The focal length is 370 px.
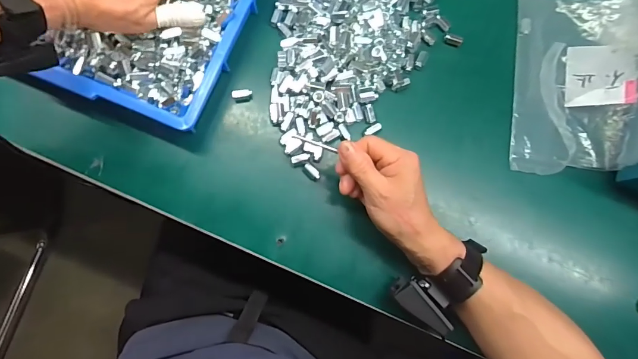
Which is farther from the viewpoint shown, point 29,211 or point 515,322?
point 29,211

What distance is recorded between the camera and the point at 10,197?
101.1cm

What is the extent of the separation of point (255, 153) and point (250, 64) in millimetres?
109

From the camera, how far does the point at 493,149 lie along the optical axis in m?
0.45

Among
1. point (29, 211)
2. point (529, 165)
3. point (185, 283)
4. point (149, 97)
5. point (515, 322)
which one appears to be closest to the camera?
point (515, 322)

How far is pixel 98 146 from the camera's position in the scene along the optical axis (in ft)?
1.38

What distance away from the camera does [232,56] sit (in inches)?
17.57

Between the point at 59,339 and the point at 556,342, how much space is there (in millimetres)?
1282

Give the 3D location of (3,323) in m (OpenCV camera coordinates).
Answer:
(-0.862, 0.394, 1.053)

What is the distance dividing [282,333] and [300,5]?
445 millimetres

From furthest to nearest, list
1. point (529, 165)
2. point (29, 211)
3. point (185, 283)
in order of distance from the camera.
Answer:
1. point (29, 211)
2. point (185, 283)
3. point (529, 165)

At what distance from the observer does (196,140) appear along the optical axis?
0.43 metres

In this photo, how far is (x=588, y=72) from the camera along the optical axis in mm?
449

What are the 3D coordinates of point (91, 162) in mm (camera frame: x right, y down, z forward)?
(-248, -18, 415)

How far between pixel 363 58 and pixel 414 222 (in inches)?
7.91

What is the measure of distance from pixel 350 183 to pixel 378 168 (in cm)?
3.3

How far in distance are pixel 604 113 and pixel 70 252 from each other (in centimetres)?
129.4

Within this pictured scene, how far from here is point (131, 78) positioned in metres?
0.39

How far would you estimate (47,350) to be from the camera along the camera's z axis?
43.49 inches

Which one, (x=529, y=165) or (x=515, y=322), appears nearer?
(x=515, y=322)

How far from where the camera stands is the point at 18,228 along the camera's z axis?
1.04 metres

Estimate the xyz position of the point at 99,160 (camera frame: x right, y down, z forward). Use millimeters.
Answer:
(-241, -21, 418)

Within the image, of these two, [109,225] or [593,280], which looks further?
[109,225]
